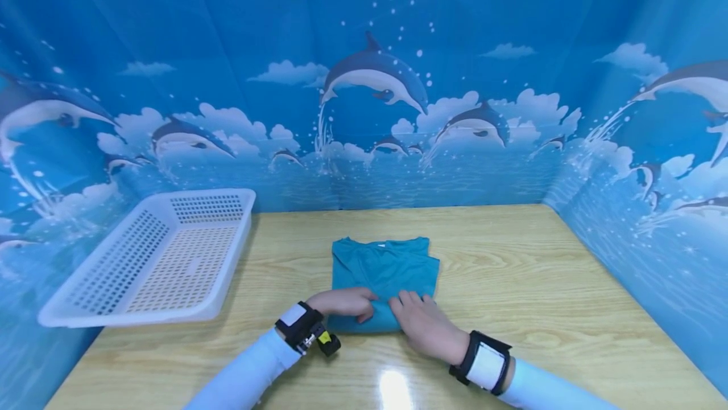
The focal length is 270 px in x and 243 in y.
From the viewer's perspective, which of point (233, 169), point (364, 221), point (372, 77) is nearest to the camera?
point (372, 77)

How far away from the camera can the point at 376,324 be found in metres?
0.451

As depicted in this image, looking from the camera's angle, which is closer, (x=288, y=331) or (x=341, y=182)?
(x=288, y=331)

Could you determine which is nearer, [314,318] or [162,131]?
[314,318]

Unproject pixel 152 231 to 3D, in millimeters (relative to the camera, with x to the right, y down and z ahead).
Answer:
(-495, 68, 629)

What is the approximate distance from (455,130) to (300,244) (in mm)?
444

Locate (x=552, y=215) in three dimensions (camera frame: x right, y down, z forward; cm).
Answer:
(50.0, 3.0, 72.2)

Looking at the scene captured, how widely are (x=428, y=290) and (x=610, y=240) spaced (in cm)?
39.3

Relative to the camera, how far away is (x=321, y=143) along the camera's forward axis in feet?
1.876

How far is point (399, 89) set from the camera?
1.555ft

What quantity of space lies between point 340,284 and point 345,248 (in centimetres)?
9.2

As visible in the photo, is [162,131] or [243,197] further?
[243,197]

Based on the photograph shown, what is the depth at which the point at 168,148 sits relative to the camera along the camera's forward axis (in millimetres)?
561

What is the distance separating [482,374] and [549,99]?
20.53 inches

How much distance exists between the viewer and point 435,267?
0.557m

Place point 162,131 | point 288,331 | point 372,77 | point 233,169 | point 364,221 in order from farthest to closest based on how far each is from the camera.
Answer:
point 364,221
point 233,169
point 162,131
point 372,77
point 288,331

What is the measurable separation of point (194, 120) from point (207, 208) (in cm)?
26.1

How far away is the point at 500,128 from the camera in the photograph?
0.550m

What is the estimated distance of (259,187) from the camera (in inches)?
26.22

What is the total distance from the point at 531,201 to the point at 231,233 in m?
0.802

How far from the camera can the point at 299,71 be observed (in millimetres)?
452

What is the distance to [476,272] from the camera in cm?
57.6

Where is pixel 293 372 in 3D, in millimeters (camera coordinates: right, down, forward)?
(-115, 294, 430)
